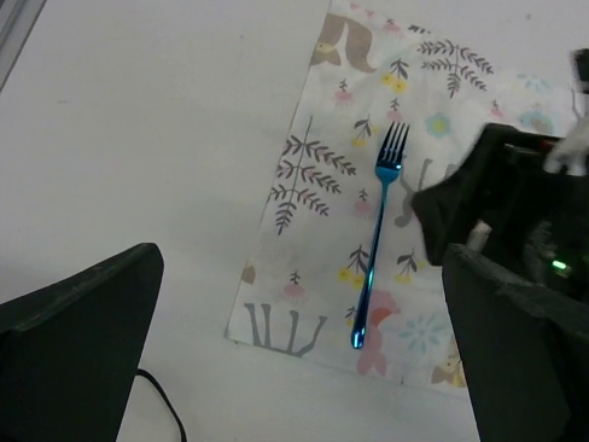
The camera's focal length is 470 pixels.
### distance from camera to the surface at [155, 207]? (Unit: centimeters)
approximately 41.7 centimeters

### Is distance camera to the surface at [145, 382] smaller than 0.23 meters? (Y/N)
N

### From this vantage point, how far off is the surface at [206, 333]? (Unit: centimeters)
approximately 40.8 centimeters

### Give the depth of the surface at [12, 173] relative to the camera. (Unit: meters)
approximately 0.406 meters

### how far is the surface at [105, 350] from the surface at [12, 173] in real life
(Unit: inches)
approximately 14.0 inches

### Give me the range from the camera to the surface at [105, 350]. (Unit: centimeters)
approximately 11.5 centimeters

